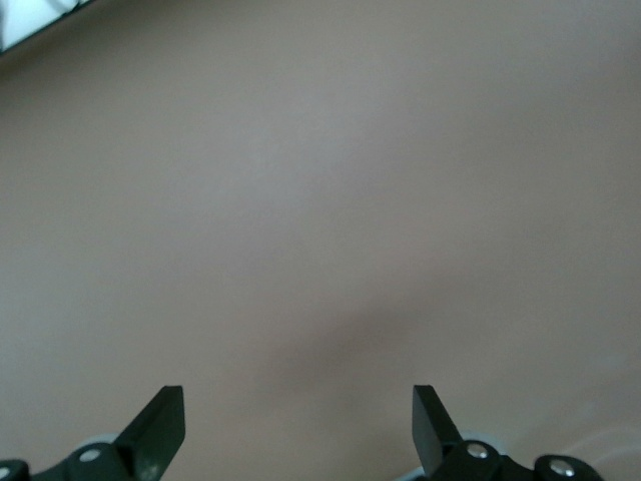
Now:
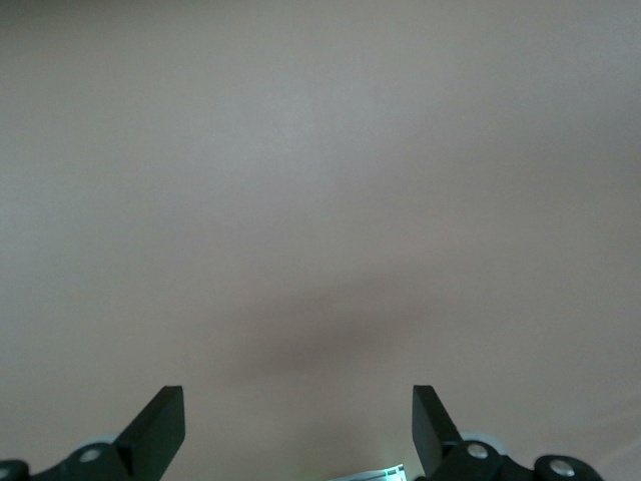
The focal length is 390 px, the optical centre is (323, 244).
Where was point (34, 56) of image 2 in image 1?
[2, 169]
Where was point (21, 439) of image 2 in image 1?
out of view
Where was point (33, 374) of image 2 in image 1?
hidden
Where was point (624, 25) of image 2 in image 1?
out of view
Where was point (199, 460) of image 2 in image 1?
out of view
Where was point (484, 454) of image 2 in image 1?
on the gripper
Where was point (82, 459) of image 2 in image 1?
on the gripper
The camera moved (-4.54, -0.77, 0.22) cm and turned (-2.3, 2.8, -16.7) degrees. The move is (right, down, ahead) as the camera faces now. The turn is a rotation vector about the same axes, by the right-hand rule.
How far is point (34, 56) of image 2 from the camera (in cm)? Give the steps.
Match in image 1: (2, 169)
Lens distortion: small
With the camera's turn undone = (2, 169) rotated by (2.3, -2.8, 16.7) degrees = (4, 52)
Parallax in x = 4 - 34 = -30 px
Pixels from centre = 4 - 323 = -319 px
Depth = (focal length * move right - pixels from centre * move ahead) / parallax = (390 * (-4.54) - (-319) * 0.22) / (-30) = (-1770.6 - (-70.18)) / (-30) = -1700.42 / (-30) = 56.7 cm
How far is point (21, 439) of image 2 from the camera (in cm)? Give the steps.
Match in image 1: out of view, so can't triangulate
Estimated depth ~ 65.5 cm
